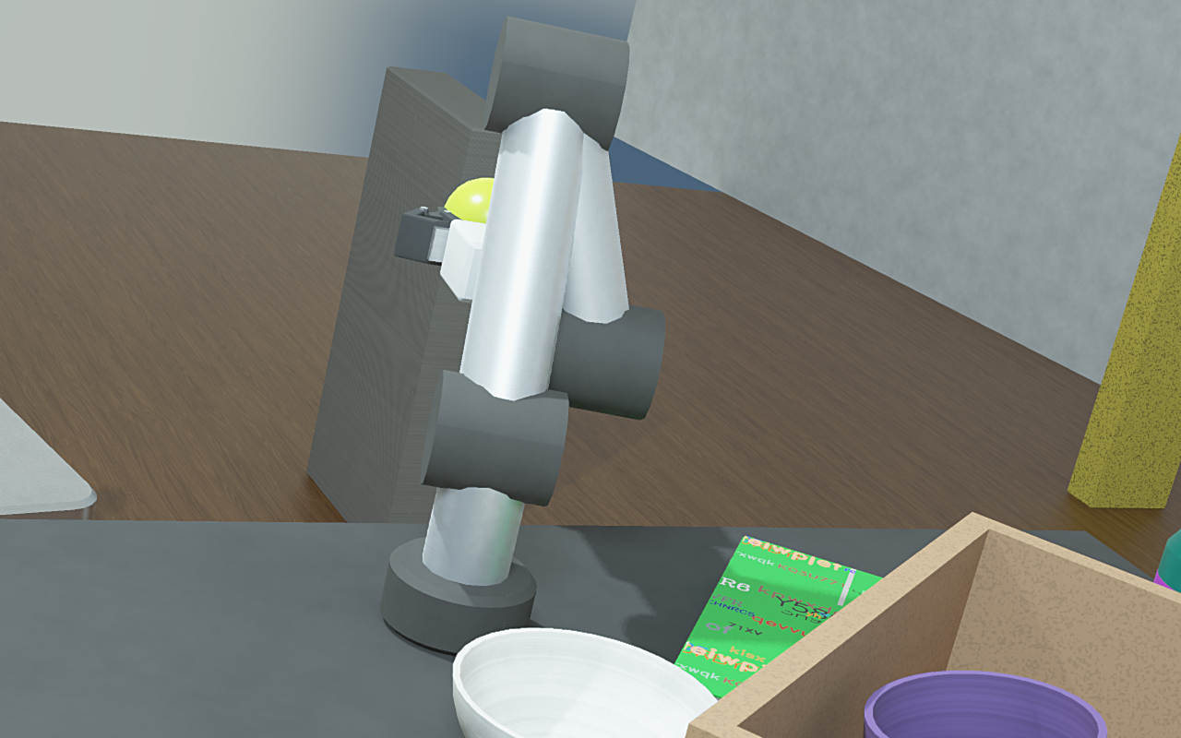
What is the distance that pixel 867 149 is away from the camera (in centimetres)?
572.7

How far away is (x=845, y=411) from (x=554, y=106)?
11.355 ft

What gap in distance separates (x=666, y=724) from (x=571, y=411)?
10.204 ft

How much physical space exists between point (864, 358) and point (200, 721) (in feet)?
13.15

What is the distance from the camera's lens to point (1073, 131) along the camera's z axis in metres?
5.21

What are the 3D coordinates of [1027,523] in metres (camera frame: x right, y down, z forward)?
(0.819, 0.290, 4.150)

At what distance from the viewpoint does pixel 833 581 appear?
1.26m

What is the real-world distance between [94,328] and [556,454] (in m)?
3.04

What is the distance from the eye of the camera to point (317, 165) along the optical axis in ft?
17.87

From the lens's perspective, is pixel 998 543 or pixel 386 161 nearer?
pixel 998 543

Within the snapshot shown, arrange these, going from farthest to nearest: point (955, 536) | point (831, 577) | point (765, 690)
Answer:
point (831, 577) → point (955, 536) → point (765, 690)

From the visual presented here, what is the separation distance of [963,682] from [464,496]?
34.0 cm

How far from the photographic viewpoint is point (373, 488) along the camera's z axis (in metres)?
3.36

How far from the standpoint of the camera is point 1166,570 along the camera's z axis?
1.17 meters

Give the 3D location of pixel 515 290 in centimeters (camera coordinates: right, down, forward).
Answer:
(-3.8, -4.0, 111.8)

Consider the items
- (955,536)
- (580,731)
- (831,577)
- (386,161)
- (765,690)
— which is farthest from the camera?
(386,161)

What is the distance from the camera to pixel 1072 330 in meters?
5.23

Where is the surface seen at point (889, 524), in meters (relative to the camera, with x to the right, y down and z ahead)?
(0.538, 0.280, 3.981)

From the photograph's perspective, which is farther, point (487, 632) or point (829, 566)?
point (829, 566)

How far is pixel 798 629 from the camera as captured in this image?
3.888ft

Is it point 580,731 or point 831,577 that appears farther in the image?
point 831,577

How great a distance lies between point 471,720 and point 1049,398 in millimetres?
4132

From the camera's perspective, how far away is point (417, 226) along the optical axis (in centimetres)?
132.9
